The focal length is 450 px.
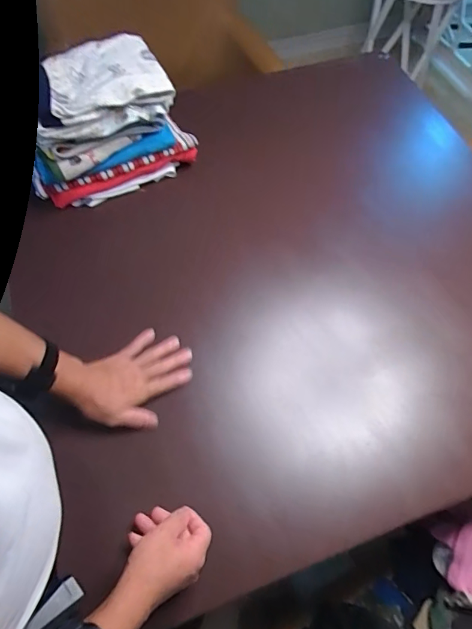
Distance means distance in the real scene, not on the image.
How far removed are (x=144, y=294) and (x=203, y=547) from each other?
465 millimetres

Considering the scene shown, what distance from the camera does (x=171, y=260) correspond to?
0.846 meters

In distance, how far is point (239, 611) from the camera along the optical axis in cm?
114.5

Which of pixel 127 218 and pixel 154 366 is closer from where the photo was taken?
pixel 154 366

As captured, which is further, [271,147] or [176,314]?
[271,147]

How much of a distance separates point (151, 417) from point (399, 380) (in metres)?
0.393

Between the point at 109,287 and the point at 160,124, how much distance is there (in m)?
0.311

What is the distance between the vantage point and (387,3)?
1.817m

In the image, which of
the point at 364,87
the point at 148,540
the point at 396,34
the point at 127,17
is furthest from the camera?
the point at 396,34

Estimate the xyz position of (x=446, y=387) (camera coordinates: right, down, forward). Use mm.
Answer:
(327, 113, 694)

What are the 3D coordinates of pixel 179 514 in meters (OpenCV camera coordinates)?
(-0.071, 0.255, 0.569)

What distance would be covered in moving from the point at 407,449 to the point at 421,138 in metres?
0.725

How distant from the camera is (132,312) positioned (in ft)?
2.802

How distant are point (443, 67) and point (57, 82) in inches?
84.21

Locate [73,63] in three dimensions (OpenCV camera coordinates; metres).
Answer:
(-0.275, -0.423, 0.755)

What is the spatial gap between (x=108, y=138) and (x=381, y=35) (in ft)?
6.507

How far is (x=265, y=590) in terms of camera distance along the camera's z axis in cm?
114.7

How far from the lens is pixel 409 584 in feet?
2.969

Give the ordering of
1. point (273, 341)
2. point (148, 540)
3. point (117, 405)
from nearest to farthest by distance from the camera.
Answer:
point (148, 540)
point (117, 405)
point (273, 341)

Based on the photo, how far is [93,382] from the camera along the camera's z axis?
635 millimetres

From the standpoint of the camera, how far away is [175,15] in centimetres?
130.7

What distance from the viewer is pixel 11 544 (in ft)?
1.130

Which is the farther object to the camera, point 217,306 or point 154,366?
point 217,306
